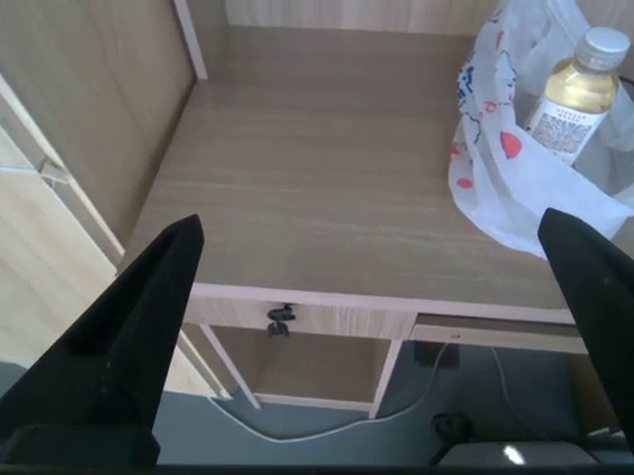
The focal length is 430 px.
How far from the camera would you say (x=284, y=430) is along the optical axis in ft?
3.277

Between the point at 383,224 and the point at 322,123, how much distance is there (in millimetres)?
176

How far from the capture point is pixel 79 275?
53.3cm

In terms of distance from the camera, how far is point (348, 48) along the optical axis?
0.660m

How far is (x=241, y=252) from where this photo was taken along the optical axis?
0.450 metres

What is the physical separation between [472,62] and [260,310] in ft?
1.214

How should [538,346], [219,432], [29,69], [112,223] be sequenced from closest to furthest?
[29,69] → [112,223] → [538,346] → [219,432]

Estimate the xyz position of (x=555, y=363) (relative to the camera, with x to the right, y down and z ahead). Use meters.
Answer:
(0.595, 0.316, 1.069)

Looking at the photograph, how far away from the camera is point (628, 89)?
0.596 metres

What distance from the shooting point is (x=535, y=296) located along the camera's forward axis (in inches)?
16.38

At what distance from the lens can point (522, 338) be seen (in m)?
0.506

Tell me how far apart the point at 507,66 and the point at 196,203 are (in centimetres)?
35.5

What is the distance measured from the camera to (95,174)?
43.8 centimetres

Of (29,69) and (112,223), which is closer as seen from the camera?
(29,69)

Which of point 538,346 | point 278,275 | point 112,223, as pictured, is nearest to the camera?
point 278,275

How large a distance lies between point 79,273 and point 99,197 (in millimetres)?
133

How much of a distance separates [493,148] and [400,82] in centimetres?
22.8

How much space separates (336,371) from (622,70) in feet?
2.463

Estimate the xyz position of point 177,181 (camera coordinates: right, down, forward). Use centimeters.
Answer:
(-16.1, -6.4, 50.8)

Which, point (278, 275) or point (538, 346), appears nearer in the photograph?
point (278, 275)

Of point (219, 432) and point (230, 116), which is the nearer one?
point (230, 116)

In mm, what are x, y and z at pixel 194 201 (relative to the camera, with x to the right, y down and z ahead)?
(-136, -40, 490)

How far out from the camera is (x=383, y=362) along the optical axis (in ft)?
2.270
